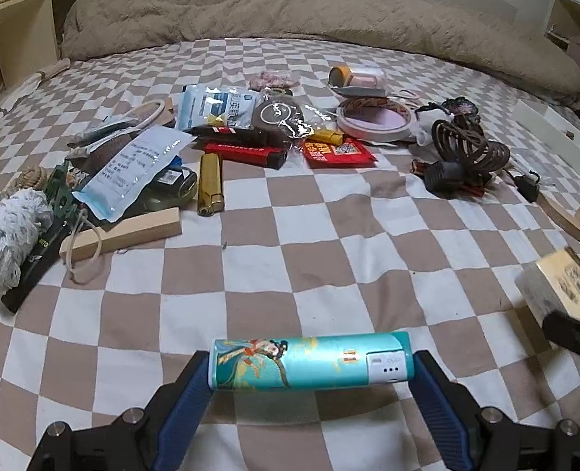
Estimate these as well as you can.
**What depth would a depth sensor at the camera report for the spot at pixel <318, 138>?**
28.6 cm.

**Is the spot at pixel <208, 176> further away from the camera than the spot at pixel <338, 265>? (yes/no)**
Yes.

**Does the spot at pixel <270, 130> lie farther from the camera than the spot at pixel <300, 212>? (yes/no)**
Yes.

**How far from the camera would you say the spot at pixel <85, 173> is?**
23.8 cm.

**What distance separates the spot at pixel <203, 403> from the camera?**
9.2 cm.

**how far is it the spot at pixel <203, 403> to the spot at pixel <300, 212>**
15.4 cm.

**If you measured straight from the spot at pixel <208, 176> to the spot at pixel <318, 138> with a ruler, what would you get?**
11.6 cm.

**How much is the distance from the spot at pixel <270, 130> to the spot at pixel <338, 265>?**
15.1 cm.

